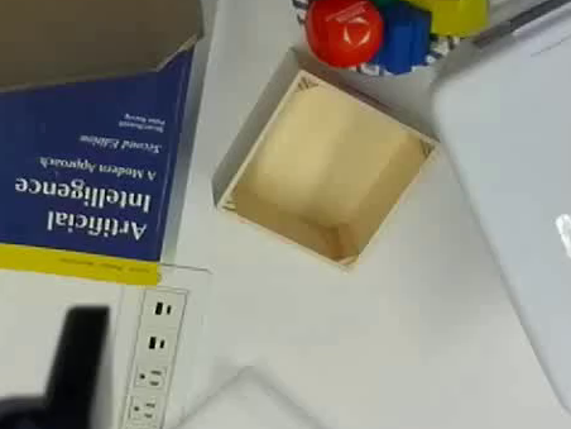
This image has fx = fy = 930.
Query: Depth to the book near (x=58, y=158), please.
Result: ~28.7 in.
